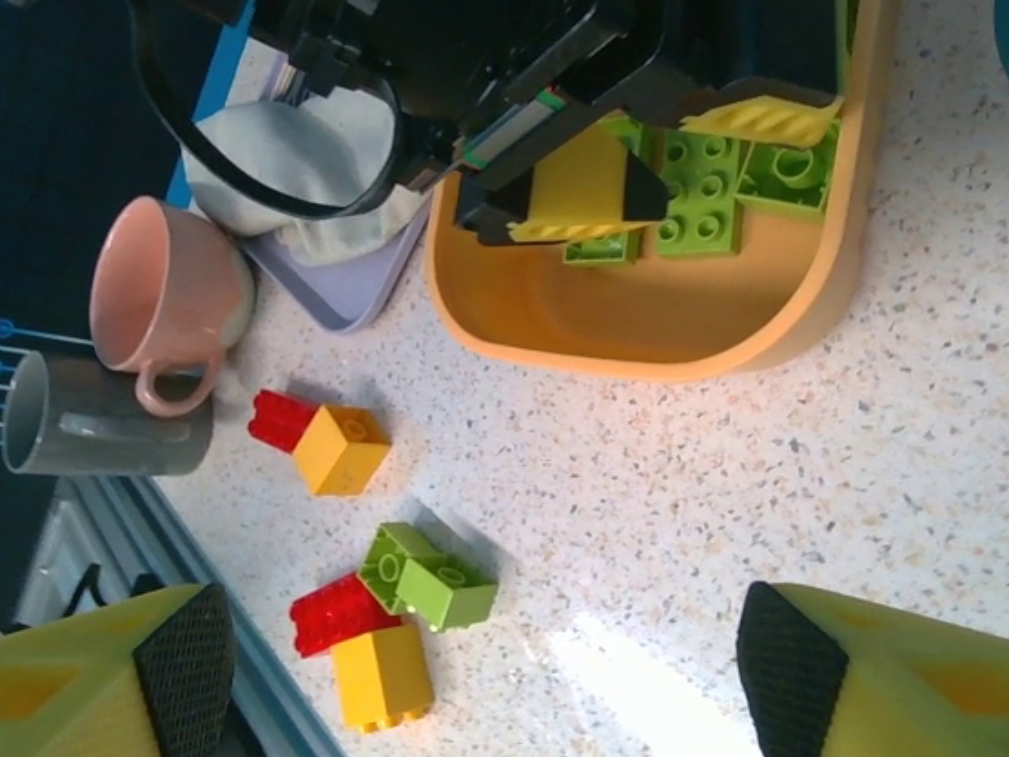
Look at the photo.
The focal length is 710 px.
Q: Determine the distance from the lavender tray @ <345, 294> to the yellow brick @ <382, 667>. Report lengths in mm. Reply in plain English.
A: The estimated distance from the yellow brick @ <382, 667> to the lavender tray @ <345, 294> is 211 mm.
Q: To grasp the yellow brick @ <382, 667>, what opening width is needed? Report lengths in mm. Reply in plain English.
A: In reality, the yellow brick @ <382, 667> is 43 mm wide.
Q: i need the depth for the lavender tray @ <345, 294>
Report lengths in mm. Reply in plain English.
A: The lavender tray @ <345, 294> appears at a camera distance of 431 mm.
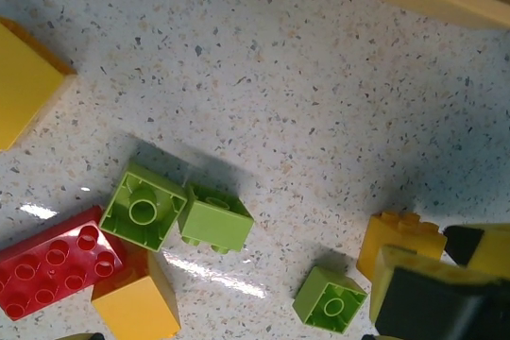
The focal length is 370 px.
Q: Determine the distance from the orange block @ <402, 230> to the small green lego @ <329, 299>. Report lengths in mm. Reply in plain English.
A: The estimated distance from the small green lego @ <329, 299> to the orange block @ <402, 230> is 58 mm.
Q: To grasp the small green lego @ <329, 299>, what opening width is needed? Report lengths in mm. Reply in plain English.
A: In reality, the small green lego @ <329, 299> is 37 mm wide.
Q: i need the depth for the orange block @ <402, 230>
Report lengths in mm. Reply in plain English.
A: The orange block @ <402, 230> appears at a camera distance of 208 mm.
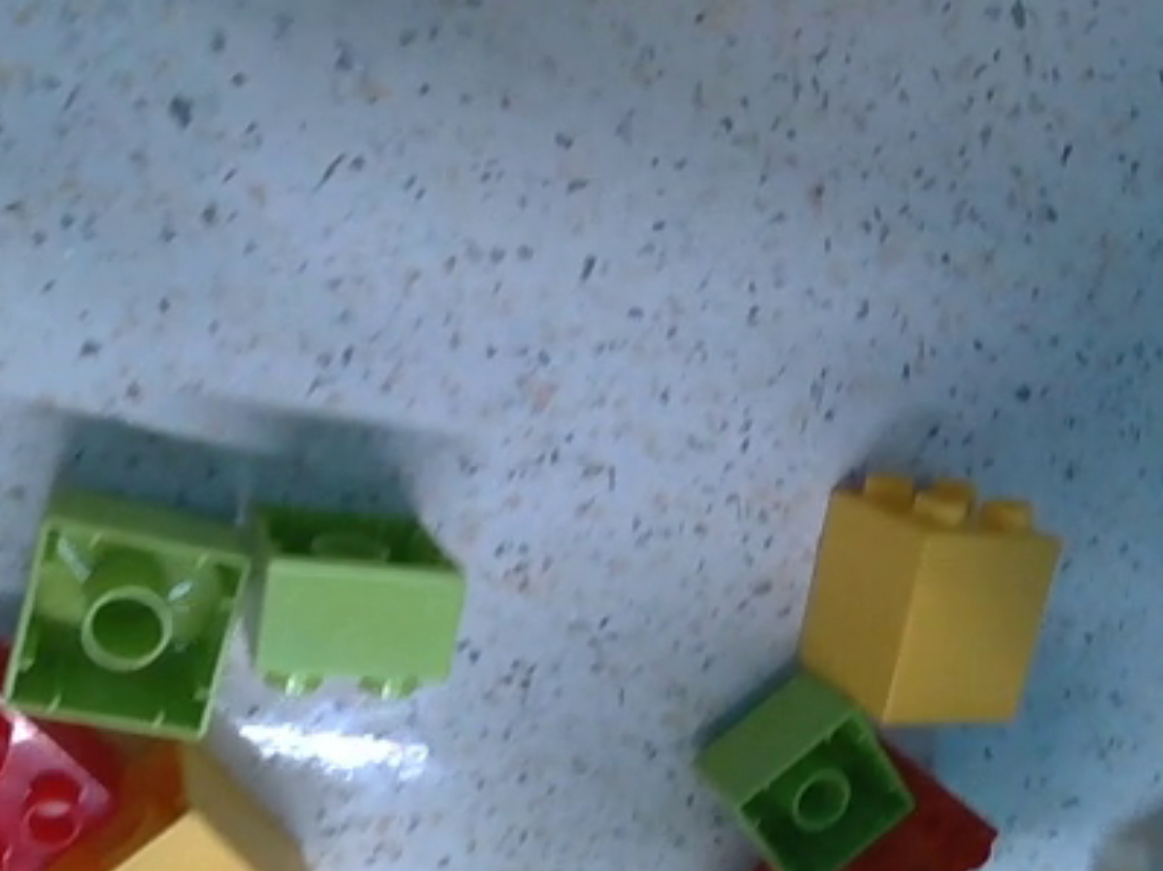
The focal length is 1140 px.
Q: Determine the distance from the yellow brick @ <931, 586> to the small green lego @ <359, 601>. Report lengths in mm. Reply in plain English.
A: The estimated distance from the small green lego @ <359, 601> to the yellow brick @ <931, 586> is 106 mm.
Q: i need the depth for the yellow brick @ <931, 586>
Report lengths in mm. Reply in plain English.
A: The yellow brick @ <931, 586> appears at a camera distance of 208 mm.
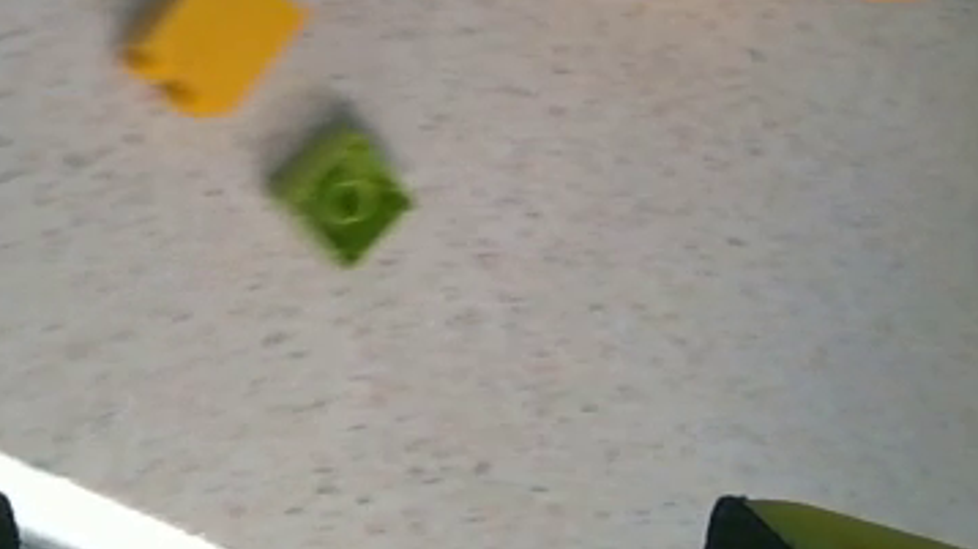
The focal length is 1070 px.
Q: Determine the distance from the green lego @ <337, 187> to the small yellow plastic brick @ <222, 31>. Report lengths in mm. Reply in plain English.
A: The estimated distance from the small yellow plastic brick @ <222, 31> to the green lego @ <337, 187> is 62 mm.
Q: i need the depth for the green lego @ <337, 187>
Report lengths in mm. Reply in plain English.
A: The green lego @ <337, 187> appears at a camera distance of 324 mm.
